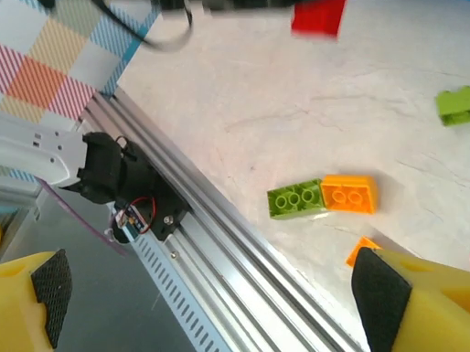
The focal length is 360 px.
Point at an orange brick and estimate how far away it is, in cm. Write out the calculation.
Pixel: (347, 192)
Opposite edges: (323, 194), (377, 194)
Span in pixels = 377 - 323 = 54 px
Real span ≈ 5.0 cm
Distance = focal length * real span / span in pixels = 360 * 5.0 / 54 = 33.3 cm
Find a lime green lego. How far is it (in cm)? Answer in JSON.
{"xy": [458, 107], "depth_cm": 30.8}
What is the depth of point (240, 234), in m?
0.450
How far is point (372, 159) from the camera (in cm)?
37.2
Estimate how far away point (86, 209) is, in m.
0.680
